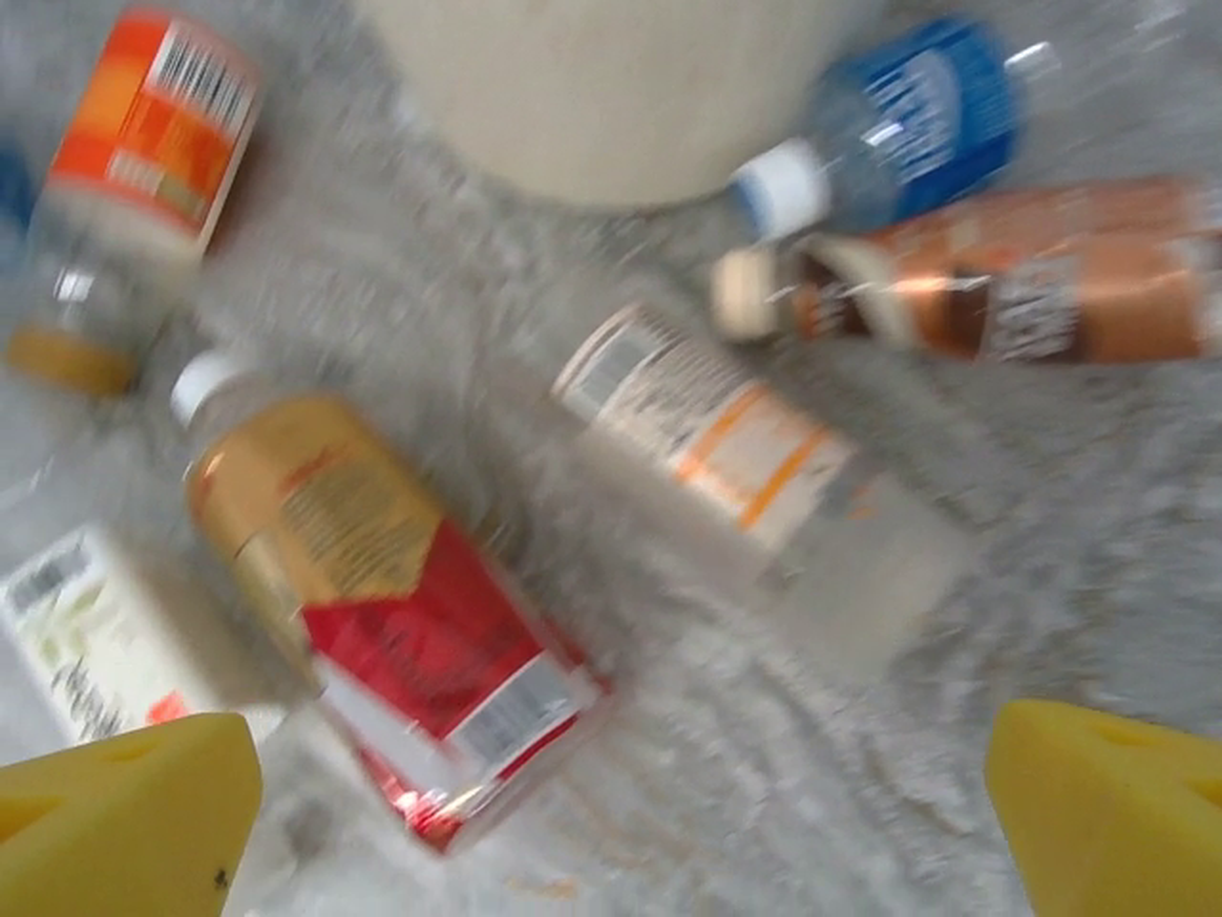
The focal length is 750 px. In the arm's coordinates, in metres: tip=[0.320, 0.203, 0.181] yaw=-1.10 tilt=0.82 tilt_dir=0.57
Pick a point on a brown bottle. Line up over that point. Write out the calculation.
Brown bottle: pixel (1032, 297)
Spot straight below the gripper: (675, 748)
Gap right in the image ≈ 0.119 m
Gap up in the image ≈ 0.127 m
Image right, in the arm's axes = (cos(yaw), sin(yaw)) = (cos(-1.10), sin(-1.10)) = (0.454, -0.891)
Image up, in the arm's axes = (-sin(yaw), cos(yaw)) = (0.891, 0.454)
Move = gap right × image right + gap up × image up = 0.119 × (0.454, -0.891) + 0.127 × (0.891, 0.454) = (0.167, -0.048) m
Goal = tip + move = (0.320, 0.203) + (0.167, -0.048) = (0.487, 0.155) m
Length of the move = √(0.167² + (-0.048)²) = 0.174 m
Lined up to begin with (within 0.02 m)? 0.174 ≥ 0.02, so no
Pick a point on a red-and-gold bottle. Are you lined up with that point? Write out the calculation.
Red-and-gold bottle: pixel (400, 612)
Spot straight below the gripper: (675, 748)
Gap right in the image ≈ -0.071 m
Gap up in the image ≈ 0.036 m
Image right, in the arm's axes = (cos(yaw), sin(yaw)) = (cos(-1.10), sin(-1.10)) = (0.454, -0.891)
Image up, in the arm's axes = (-sin(yaw), cos(yaw)) = (0.891, 0.454)
Move = gap right × image right + gap up × image up = -0.071 × (0.454, -0.891) + 0.036 × (0.891, 0.454) = (0.000, 0.080) m
Goal = tip + move = (0.320, 0.203) + (0.000, 0.080) = (0.320, 0.283) m
Length of the move = √(0.000² + 0.080²) = 0.080 m
Lined up (within 0.02 m)? 0.080 ≥ 0.02, so no
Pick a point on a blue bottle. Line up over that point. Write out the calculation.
Blue bottle: pixel (898, 125)
Spot straight below the gripper: (675, 748)
Gap right in the image ≈ 0.085 m
Gap up in the image ≈ 0.189 m
Image right, in the arm's axes = (cos(yaw), sin(yaw)) = (cos(-1.10), sin(-1.10)) = (0.454, -0.891)
Image up, in the arm's axes = (-sin(yaw), cos(yaw)) = (0.891, 0.454)
Move = gap right × image right + gap up × image up = 0.085 × (0.454, -0.891) + 0.189 × (0.891, 0.454) = (0.207, 0.010) m
Goal = tip + move = (0.320, 0.203) + (0.207, 0.010) = (0.527, 0.213) m
Length of the move = √(0.207² + 0.010²) = 0.207 m
Lined up to begin with (within 0.02 m)? 0.207 ≥ 0.02, so no
